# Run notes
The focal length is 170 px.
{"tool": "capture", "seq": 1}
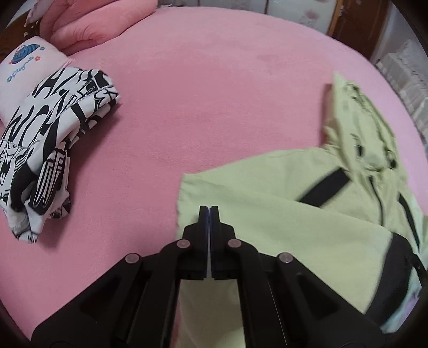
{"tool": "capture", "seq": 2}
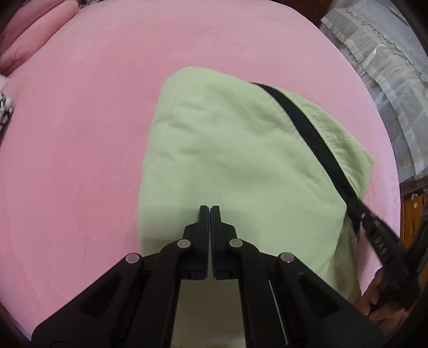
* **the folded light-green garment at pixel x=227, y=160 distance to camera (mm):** 141
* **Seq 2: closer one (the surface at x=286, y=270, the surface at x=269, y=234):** surface at x=286, y=270
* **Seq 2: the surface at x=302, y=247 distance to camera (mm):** 144
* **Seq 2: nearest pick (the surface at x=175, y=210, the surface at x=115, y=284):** surface at x=115, y=284
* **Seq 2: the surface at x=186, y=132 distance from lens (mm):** 139
